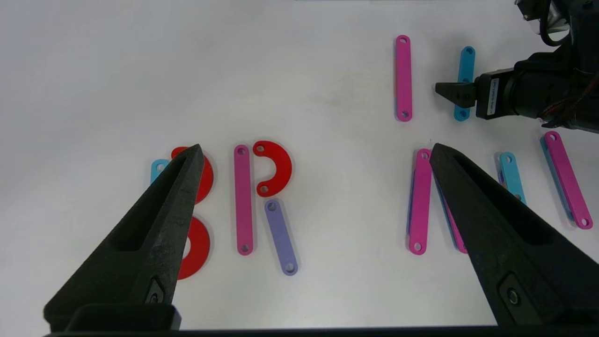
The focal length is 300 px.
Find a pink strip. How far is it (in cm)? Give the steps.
Location: (244, 216)
Edge pixels: (241, 144), (245, 255)
Size in the image = √((245 − 241)² + (255 − 144)²) = 111 px
Physical size ≈ 13.0 cm
Distance = focal length × physical size / size in the image = 300 × 13.0 / 111 = 35.1 cm
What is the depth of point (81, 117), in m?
0.369
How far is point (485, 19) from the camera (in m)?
0.460
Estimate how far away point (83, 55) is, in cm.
39.2
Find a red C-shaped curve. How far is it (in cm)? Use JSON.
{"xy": [267, 149], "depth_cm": 37.3}
